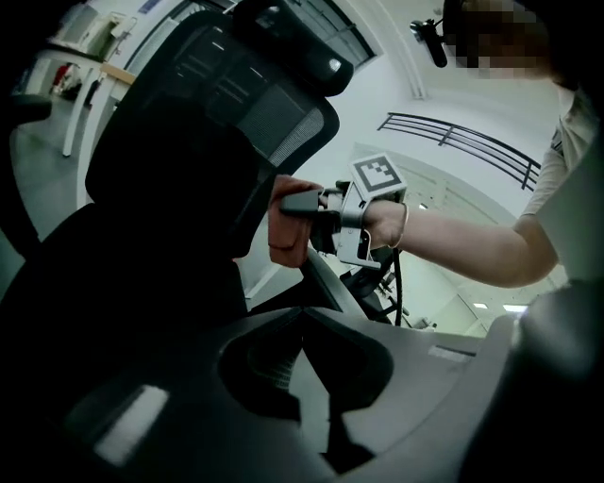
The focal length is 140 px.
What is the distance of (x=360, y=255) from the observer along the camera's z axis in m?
0.19

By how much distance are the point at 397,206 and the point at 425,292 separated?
5608mm

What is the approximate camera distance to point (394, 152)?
197.9 cm

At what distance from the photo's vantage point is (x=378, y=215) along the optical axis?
174mm

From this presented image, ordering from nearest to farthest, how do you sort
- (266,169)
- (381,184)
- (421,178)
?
1. (381,184)
2. (266,169)
3. (421,178)

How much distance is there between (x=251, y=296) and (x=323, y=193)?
89.1cm

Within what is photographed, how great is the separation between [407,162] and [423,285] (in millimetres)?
4065

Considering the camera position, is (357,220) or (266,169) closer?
(357,220)

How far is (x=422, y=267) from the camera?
399.4 cm

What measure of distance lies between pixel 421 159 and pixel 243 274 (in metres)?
2.77

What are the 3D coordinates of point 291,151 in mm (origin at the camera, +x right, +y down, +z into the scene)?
(-27, -234, 337)

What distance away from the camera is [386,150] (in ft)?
6.93

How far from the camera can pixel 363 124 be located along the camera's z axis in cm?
241.7

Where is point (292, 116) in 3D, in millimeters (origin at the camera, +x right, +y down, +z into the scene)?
(-23, -311, 290)

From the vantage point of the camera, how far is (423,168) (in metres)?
1.73

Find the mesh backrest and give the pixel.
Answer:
[237, 124]

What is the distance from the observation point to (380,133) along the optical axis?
2.27 metres

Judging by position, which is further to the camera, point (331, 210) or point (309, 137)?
point (309, 137)
